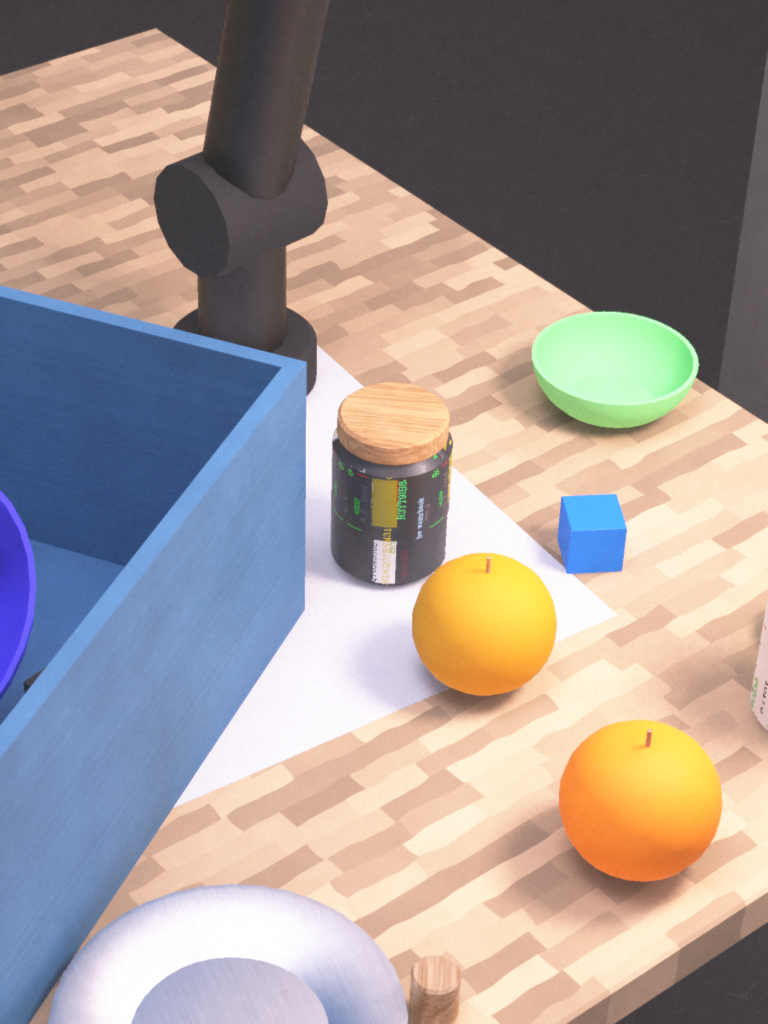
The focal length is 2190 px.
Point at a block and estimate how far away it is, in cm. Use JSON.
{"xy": [591, 533], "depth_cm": 126.1}
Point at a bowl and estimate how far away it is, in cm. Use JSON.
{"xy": [613, 368], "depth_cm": 143.8}
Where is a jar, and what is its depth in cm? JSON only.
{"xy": [390, 483], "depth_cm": 121.3}
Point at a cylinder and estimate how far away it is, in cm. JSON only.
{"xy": [434, 990], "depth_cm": 99.8}
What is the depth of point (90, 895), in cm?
104.4
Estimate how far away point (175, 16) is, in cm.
343.0
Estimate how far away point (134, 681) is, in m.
1.028
